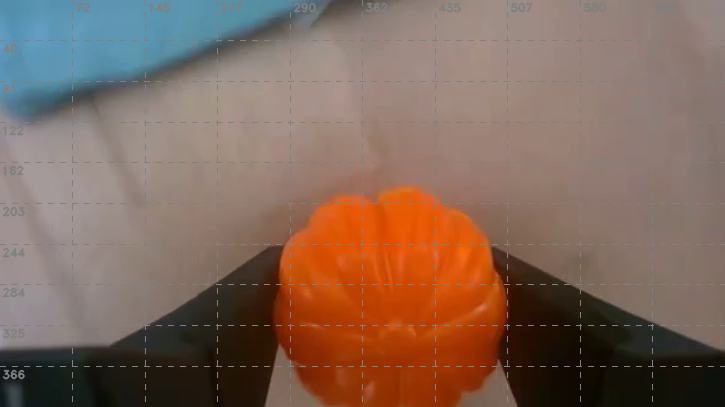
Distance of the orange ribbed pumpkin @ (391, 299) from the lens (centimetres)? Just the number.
7.6
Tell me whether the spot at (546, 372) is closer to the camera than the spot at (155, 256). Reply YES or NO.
YES
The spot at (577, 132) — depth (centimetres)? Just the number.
11.4
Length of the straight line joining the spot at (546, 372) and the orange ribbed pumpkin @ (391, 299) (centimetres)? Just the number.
3.1
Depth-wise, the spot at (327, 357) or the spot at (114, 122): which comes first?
spot at (327, 357)
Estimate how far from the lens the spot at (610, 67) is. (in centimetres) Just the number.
11.2
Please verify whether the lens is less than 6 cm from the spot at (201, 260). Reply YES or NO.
NO
